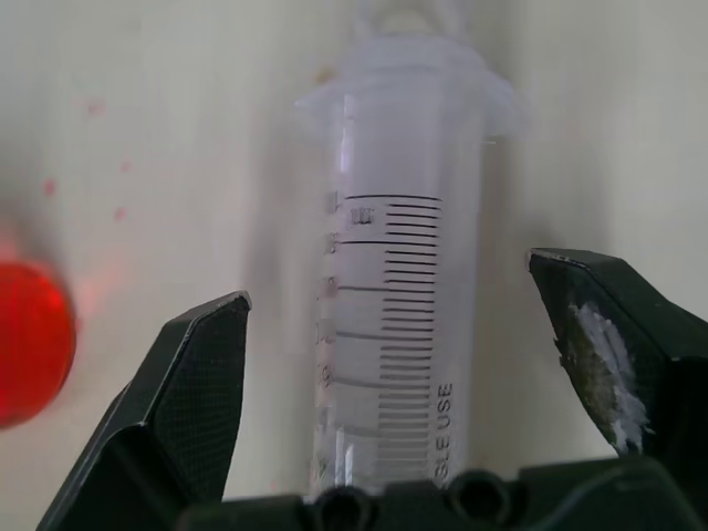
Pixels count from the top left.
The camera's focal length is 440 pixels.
**Estimate how far from the lens the syringe seen at (x=393, y=321) is. Answer in a sentence.**
The image puts the syringe seen at (x=393, y=321) at a depth of 87 millimetres.

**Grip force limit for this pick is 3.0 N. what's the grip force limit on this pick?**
The grip force limit is 3.0 N.

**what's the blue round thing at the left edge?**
The round thing at the left edge is red, not blue.

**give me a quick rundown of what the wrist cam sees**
A clear plastic syringe with black graduation marks lies on a pale surface between two black gripper jaws. A shiny red round object is partly in view at the left, with a few small reddish spots on the surface near it. The right jaw has a worn, whitish patch on it.

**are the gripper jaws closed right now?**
No, the jaws are open with a wide gap between them.

